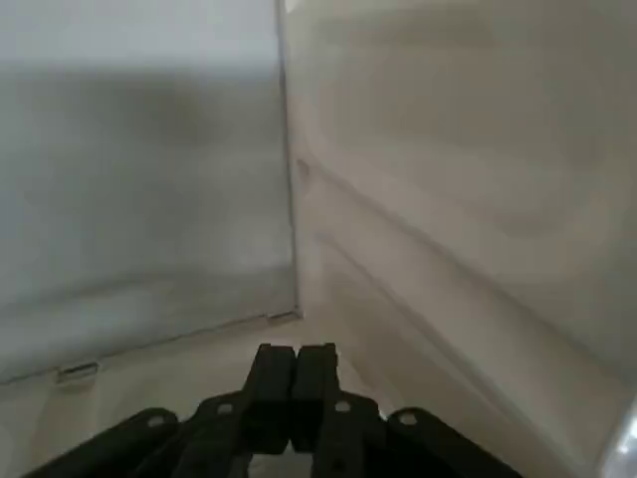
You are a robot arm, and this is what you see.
camera depth of point column 146, row 443: 9 cm
depth reading for point column 159, row 421: 9 cm
point column 227, row 405 camera range: 10 cm
point column 280, row 424 distance from viewpoint: 11 cm
range point column 146, row 443 to point column 280, row 424: 3 cm
